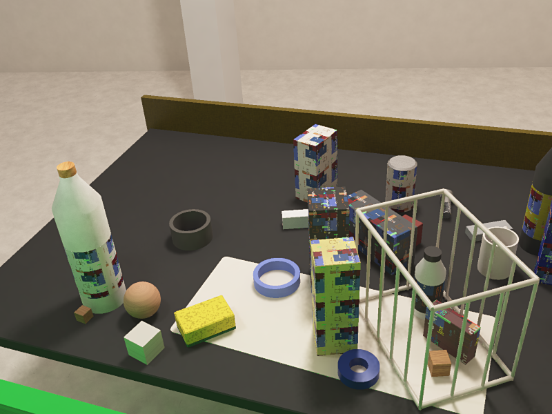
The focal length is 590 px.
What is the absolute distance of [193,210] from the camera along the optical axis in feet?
4.428

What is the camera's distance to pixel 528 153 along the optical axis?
4.845 ft

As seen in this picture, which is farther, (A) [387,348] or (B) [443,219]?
(B) [443,219]

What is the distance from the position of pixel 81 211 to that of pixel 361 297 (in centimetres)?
54.4

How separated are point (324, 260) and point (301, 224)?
0.419 m

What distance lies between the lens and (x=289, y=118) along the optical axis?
164.2cm

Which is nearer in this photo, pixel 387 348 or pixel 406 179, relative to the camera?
pixel 387 348

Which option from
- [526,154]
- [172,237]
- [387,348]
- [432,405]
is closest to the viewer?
[432,405]

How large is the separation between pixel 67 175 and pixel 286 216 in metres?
0.507

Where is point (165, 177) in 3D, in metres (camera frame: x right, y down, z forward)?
(-0.297, -0.079, 1.571)

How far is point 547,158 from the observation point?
112.9 centimetres

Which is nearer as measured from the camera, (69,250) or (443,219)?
(69,250)

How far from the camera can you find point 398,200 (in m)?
1.027

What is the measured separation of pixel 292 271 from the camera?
3.976 feet

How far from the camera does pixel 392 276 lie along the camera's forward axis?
1197 millimetres

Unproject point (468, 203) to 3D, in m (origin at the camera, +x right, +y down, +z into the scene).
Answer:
(0.457, -0.009, 1.395)

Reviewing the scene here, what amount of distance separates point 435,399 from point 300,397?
8.47 inches

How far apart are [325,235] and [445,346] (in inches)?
11.26

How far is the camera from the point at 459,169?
1522mm

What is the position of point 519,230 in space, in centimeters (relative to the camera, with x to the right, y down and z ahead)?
(53.9, 5.1, 129.9)

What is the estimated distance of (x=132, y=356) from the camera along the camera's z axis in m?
1.057

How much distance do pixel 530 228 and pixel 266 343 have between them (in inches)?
23.39

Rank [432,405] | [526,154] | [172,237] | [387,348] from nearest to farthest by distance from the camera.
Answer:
[432,405], [387,348], [172,237], [526,154]
